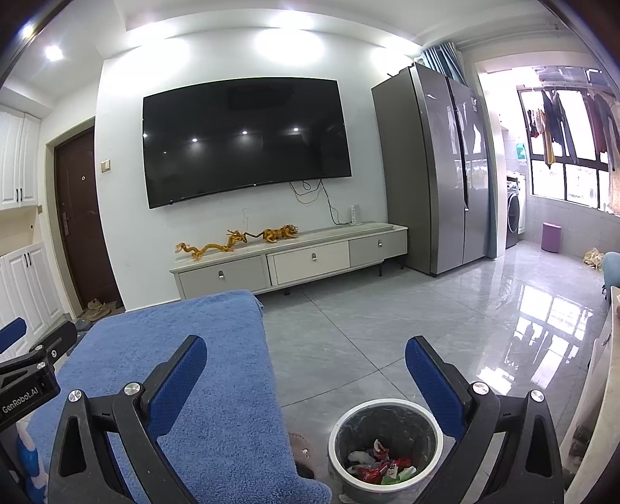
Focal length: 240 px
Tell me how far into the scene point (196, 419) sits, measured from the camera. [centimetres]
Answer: ~27 centimetres
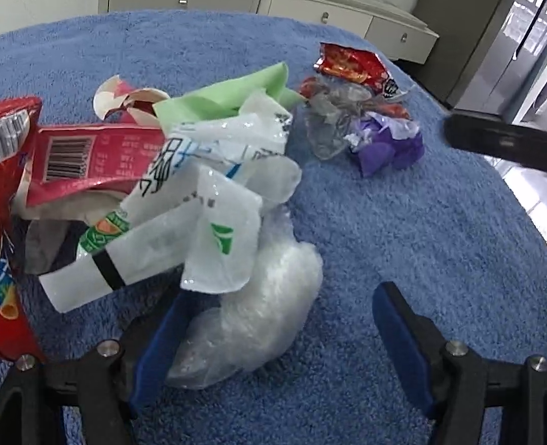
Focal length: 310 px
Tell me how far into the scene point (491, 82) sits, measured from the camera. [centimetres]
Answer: ~151 centimetres
